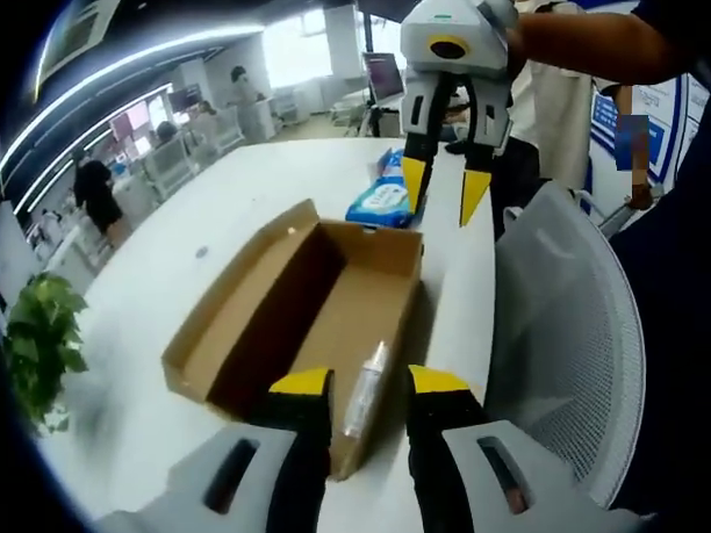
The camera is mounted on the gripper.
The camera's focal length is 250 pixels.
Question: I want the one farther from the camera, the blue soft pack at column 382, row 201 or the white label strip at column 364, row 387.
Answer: blue soft pack

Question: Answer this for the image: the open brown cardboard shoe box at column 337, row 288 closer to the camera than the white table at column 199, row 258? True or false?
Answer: true

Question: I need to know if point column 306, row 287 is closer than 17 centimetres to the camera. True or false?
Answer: false

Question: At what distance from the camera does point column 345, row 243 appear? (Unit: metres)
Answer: 0.367

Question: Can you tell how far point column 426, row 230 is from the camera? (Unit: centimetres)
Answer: 43.9

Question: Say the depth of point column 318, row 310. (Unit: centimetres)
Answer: 35.0

